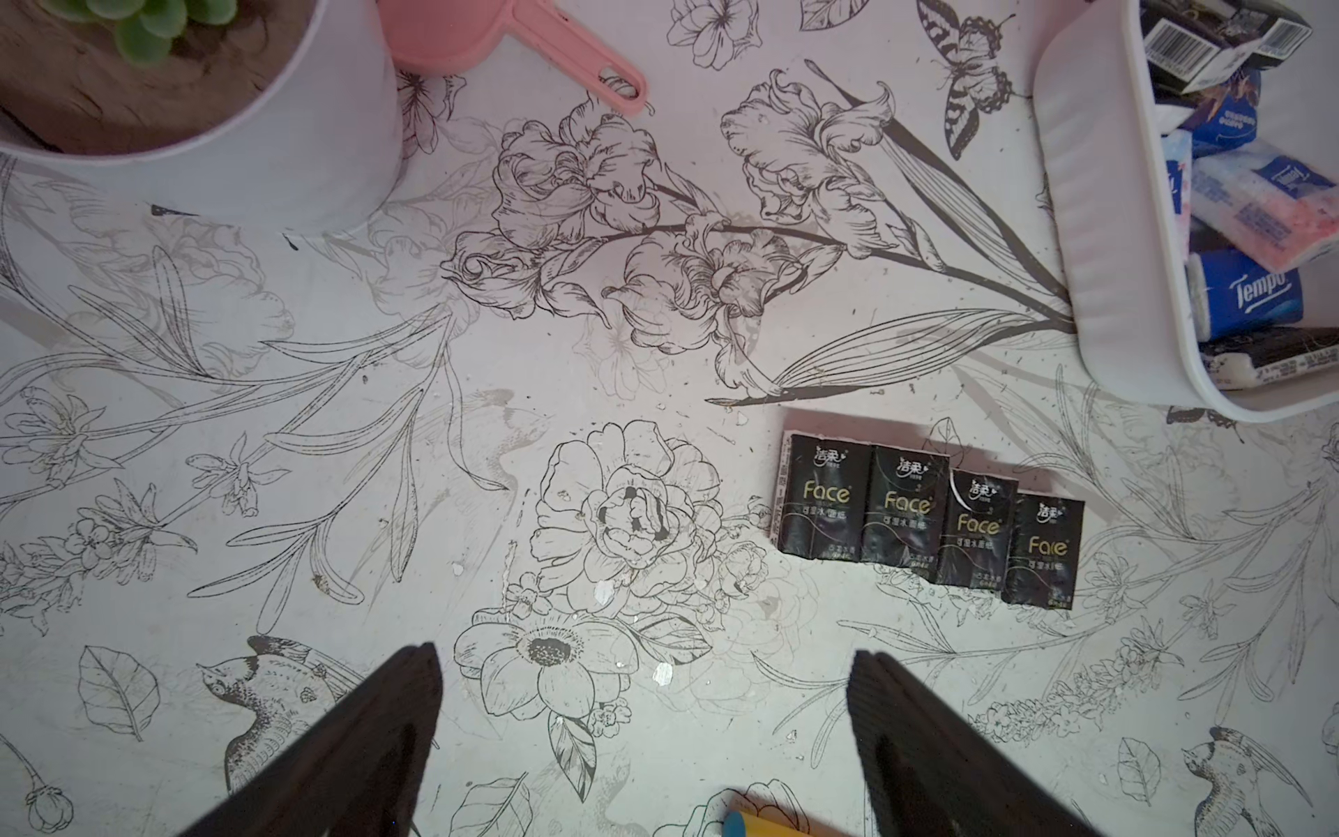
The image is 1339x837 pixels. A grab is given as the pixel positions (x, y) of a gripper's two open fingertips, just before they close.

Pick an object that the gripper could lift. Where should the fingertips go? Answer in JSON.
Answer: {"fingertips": [[905, 591], [937, 437]]}

